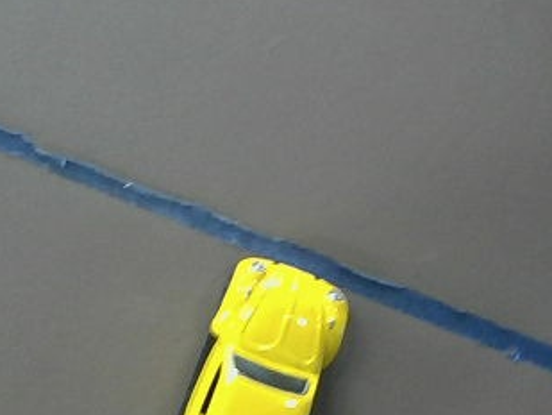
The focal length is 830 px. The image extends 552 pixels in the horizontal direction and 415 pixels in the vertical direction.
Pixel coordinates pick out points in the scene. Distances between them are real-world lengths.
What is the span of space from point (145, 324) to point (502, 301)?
0.145m

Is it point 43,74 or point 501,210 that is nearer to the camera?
point 43,74

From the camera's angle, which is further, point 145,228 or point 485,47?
point 485,47

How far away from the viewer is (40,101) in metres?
0.322

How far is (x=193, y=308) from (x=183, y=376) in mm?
26

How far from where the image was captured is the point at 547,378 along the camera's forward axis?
0.346m

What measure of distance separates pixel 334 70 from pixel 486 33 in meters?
0.069

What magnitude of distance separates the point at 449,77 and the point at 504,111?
0.028 meters

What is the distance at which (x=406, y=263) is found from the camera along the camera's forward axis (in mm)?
340

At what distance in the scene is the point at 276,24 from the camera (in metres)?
0.336

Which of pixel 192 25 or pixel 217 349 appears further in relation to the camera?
pixel 192 25

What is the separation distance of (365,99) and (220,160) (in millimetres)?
65

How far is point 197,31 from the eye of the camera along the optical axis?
331 mm

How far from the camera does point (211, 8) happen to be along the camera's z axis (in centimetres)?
33.2

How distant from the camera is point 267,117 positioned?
0.334 m

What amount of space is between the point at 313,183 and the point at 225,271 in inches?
1.94

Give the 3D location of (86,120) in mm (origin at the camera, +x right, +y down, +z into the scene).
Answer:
(-73, -34, 324)

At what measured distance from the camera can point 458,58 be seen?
34.6 centimetres

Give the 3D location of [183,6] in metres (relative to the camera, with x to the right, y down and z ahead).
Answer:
(-0.037, -0.081, 0.331)

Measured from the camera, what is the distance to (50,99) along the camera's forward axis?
322 mm

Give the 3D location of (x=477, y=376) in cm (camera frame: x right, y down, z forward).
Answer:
(8.2, 6.8, 34.2)
